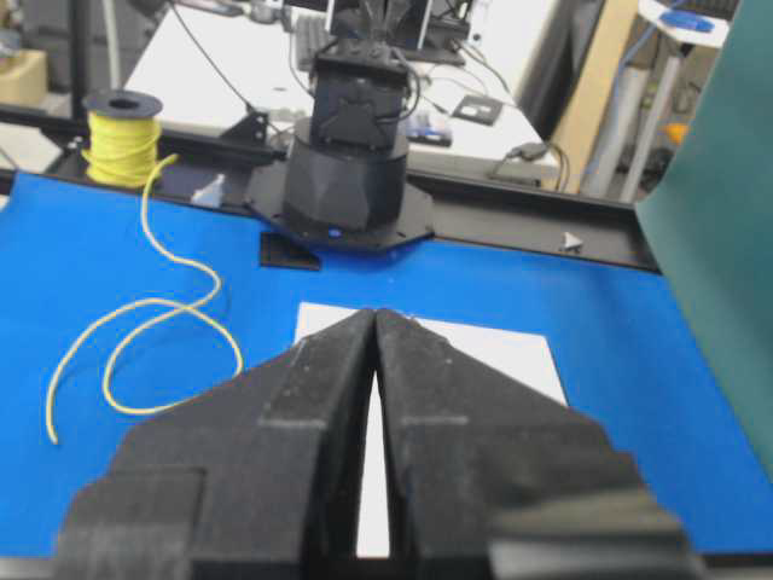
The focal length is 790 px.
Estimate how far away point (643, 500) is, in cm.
6.9
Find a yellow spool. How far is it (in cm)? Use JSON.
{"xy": [125, 135], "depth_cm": 78.3}
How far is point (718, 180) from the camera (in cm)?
67.1
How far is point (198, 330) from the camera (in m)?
0.616
